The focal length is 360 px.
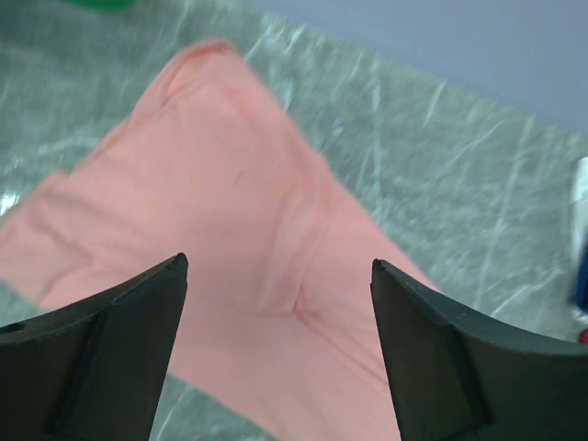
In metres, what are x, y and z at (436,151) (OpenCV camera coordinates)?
(0.163, -0.081, 0.405)

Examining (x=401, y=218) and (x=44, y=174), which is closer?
(x=44, y=174)

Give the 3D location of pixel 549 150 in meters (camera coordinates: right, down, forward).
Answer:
(0.344, -0.097, 0.475)

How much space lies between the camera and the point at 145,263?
0.293m

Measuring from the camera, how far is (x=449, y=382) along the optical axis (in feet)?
0.246

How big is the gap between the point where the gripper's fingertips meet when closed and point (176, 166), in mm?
191

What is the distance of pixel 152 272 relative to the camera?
12.3cm

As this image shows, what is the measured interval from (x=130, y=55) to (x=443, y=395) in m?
0.322

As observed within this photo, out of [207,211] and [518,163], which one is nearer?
[207,211]

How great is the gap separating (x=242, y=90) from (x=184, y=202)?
0.375 feet

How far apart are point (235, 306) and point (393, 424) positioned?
218 mm

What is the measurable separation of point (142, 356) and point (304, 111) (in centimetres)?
28.7

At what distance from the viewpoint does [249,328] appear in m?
0.323

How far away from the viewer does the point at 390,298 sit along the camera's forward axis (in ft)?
0.397

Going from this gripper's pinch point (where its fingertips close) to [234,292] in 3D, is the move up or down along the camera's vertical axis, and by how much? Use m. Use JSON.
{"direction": "down", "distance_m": 0.044}

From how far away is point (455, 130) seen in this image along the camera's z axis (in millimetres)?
416

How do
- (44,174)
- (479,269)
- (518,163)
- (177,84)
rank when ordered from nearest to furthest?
(44,174), (177,84), (479,269), (518,163)

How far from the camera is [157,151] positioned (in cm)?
29.8

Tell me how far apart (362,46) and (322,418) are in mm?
377

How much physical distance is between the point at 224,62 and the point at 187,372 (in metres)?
0.272

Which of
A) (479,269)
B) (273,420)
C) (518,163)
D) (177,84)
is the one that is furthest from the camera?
(518,163)

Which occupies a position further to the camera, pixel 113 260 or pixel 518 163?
pixel 518 163

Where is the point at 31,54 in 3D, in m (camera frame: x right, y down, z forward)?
(-0.196, -0.126, 0.267)

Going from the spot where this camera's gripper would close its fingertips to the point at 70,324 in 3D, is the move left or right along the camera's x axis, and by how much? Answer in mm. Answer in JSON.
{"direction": "left", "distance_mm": 43}

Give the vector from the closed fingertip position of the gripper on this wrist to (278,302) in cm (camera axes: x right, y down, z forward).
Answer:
(-0.7, 5.6, 18.4)

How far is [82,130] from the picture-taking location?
278 millimetres

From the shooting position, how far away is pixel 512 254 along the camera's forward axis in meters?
0.445
